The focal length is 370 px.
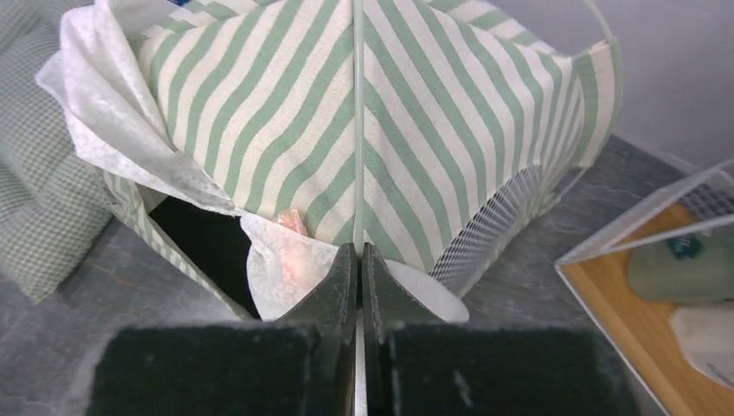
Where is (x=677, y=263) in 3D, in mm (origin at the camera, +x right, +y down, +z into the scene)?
(322, 57, 381)

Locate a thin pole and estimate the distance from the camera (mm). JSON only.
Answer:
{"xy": [357, 130], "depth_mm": 177}

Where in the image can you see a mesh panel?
(494, 225)

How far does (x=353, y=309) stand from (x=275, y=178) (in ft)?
0.349

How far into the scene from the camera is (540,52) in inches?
9.01

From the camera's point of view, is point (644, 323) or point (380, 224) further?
point (644, 323)

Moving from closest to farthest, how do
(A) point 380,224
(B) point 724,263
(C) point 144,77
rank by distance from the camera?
1. (A) point 380,224
2. (C) point 144,77
3. (B) point 724,263

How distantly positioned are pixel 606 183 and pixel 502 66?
0.384 m

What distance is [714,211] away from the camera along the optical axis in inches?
17.55

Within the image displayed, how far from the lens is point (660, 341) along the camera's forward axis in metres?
0.435

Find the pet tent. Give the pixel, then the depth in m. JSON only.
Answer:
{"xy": [451, 113], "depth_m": 0.197}

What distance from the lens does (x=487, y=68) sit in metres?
0.212

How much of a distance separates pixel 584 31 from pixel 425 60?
35.9 centimetres

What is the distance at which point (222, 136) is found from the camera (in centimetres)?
18.7

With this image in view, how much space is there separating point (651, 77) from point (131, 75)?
0.529m

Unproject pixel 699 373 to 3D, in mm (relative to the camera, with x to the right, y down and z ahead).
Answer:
(384, 189, 426)

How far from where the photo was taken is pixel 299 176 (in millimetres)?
175

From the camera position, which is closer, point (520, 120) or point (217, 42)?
point (217, 42)

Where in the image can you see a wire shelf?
[606, 313]

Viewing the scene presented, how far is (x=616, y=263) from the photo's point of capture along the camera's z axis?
0.458 metres

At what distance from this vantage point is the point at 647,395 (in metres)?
0.427
